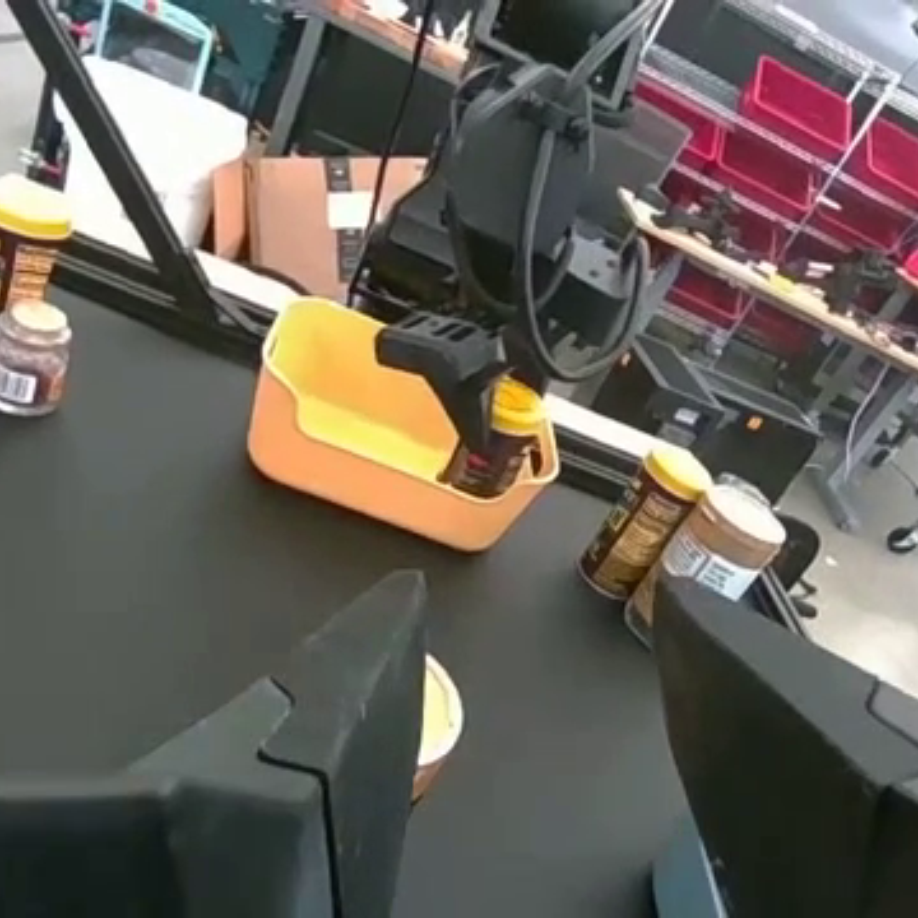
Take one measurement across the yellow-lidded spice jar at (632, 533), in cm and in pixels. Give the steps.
Actual size ≈ 11.8 cm
Edges: (594, 587), (690, 453)
Size in the image = √((690 − 594)² + (587 − 453)²) = 165 px
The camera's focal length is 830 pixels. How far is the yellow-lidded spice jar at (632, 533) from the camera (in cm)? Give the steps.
Depth = focal length × actual size ÷ size in the image = 830 × 11.8 ÷ 165 = 59.4 cm
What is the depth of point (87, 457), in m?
0.476
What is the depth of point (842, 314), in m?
3.359
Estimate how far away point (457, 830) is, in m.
0.377
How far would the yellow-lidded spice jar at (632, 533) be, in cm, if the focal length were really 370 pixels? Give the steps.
Depth = focal length × actual size ÷ size in the image = 370 × 11.8 ÷ 165 = 26.5 cm
